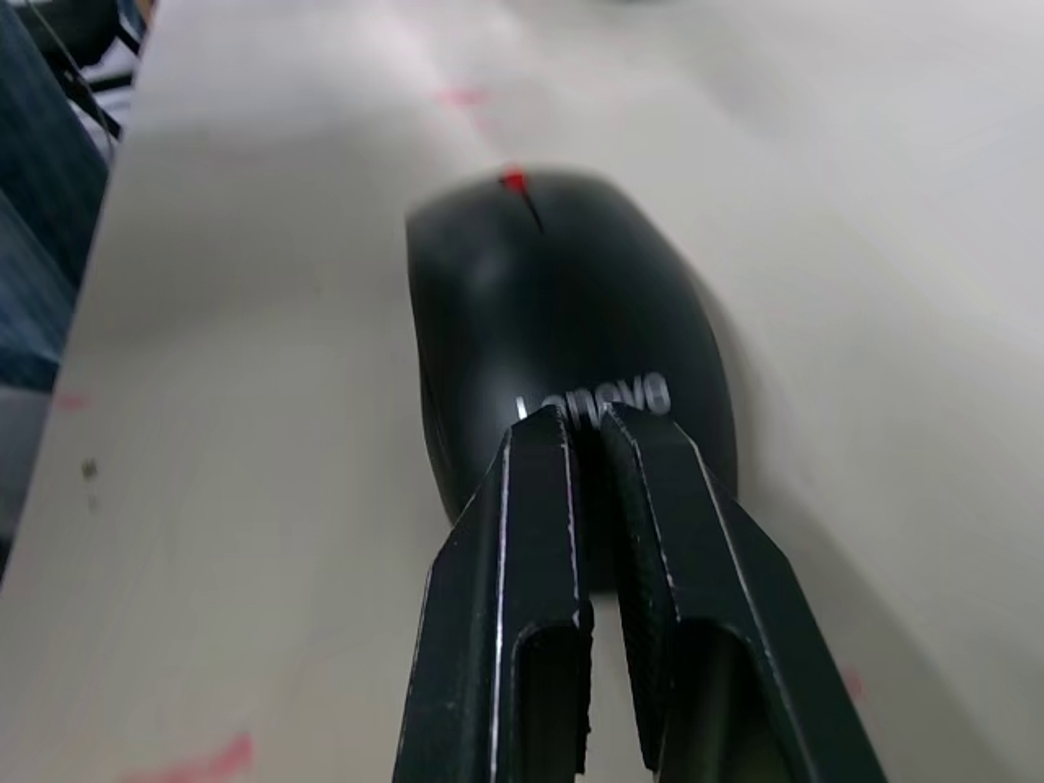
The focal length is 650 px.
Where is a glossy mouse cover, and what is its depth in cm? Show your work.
Location: (509, 268)
Edge pixels: (420, 353), (709, 325)
Apparent size = √((709 − 420)² + (353 − 325)²) = 290 px
Real size ≈ 5.9 cm
Depth = focal length × real size ÷ apparent size = 650 × 5.9 ÷ 290 = 13.2 cm
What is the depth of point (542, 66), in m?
0.234
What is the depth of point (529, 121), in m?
0.209
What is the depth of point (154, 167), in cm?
21.4
